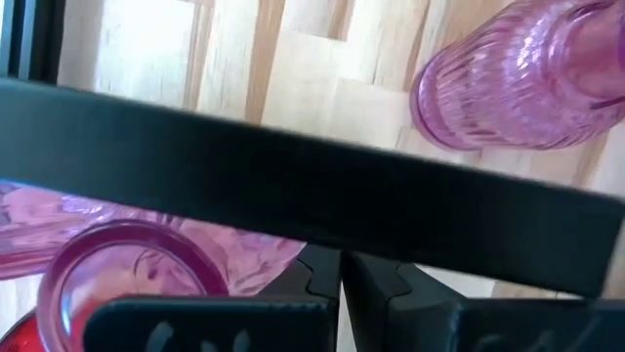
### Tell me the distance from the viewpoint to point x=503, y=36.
about 4 inches

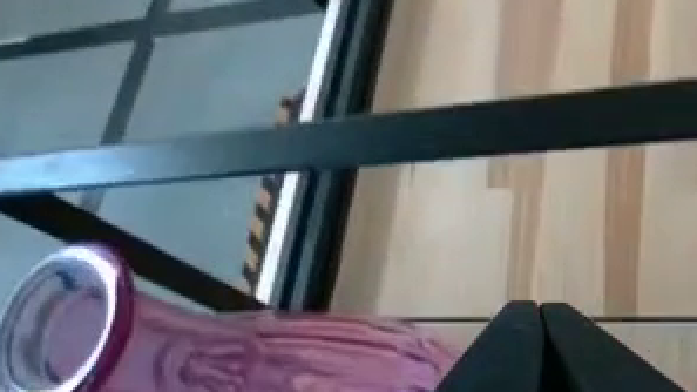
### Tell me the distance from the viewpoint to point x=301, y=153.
about 6 inches

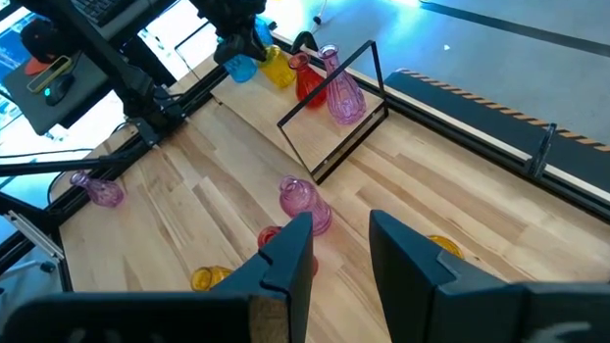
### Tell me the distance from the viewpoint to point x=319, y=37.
about 91 inches

